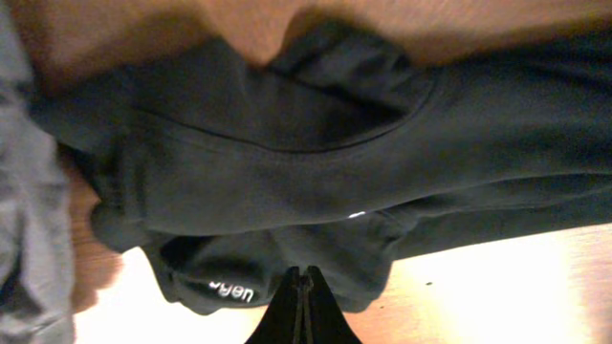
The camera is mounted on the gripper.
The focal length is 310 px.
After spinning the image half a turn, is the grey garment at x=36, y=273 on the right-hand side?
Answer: yes
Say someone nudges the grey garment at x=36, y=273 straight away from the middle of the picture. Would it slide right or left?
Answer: left
